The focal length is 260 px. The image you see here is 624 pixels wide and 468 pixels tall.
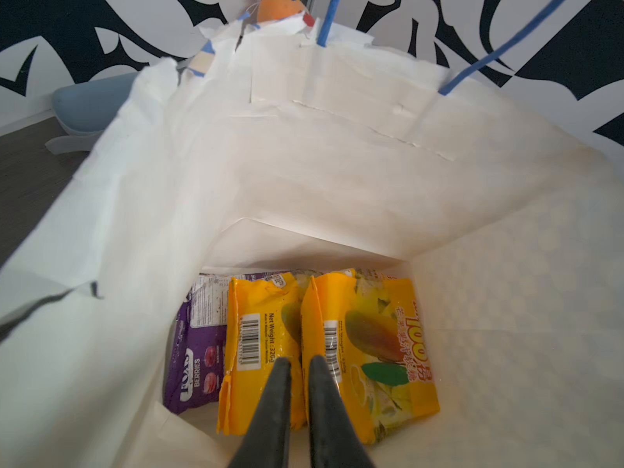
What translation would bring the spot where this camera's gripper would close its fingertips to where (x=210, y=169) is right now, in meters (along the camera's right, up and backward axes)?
(-0.054, 0.084, -0.055)

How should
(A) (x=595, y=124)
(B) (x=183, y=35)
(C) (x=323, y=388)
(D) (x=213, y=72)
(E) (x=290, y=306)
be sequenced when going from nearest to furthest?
1. (C) (x=323, y=388)
2. (D) (x=213, y=72)
3. (E) (x=290, y=306)
4. (B) (x=183, y=35)
5. (A) (x=595, y=124)

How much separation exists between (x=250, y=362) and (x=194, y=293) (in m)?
0.084

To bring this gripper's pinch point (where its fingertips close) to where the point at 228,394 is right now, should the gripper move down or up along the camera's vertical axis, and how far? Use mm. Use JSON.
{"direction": "down", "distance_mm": 75}

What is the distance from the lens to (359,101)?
14.8cm

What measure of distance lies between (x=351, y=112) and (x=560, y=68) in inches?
21.97

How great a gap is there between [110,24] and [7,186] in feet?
0.844

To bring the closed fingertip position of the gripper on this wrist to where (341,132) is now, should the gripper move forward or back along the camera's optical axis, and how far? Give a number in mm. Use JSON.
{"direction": "forward", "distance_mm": 68}

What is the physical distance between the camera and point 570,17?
17.05 inches

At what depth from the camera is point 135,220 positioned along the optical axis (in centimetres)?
8.2

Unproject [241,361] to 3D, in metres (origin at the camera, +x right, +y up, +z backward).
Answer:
(-0.061, -0.103, -0.225)

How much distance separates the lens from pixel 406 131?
0.160 meters

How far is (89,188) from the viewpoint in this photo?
6.4 centimetres

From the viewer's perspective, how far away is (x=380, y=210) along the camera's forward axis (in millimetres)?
222

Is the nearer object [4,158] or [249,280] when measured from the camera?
[249,280]

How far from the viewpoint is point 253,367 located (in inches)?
8.83

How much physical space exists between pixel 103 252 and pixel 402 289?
25.2cm

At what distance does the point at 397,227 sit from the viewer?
0.237 m

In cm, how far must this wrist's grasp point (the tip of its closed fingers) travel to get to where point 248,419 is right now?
15.2

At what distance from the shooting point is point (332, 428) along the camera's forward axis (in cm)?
6.5

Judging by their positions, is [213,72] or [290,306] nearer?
[213,72]

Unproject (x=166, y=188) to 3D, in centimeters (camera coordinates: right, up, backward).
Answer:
(-5.7, 1.7, -9.7)

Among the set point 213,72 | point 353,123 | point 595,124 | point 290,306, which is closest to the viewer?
point 213,72

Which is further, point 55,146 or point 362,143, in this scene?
point 55,146

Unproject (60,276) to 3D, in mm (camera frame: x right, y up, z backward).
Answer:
(-60, -10, -59)

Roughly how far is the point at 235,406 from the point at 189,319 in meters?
0.083

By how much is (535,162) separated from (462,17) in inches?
19.57
